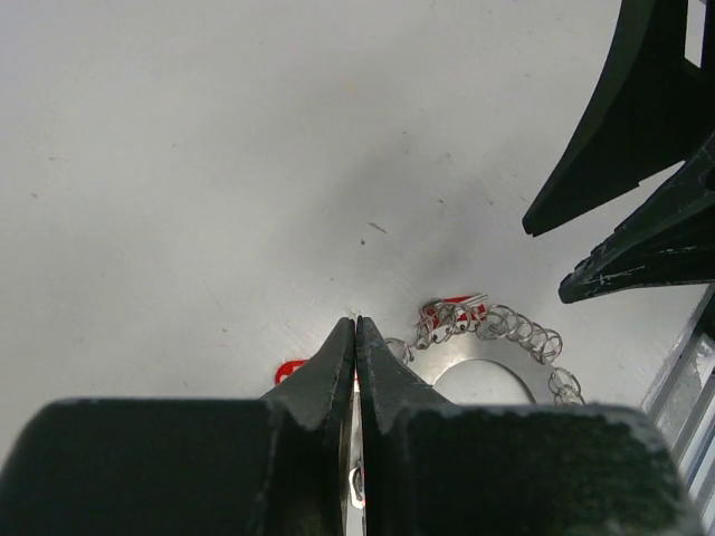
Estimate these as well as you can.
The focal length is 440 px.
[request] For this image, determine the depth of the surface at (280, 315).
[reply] Close to 28.4 cm.
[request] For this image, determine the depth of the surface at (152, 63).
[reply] Close to 31.4 cm.
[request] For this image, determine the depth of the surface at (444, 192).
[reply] Close to 33.8 cm.
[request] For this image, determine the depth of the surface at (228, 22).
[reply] Close to 33.8 cm.
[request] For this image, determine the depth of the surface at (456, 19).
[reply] Close to 39.4 cm.
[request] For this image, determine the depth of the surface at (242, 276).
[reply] Close to 28.5 cm.
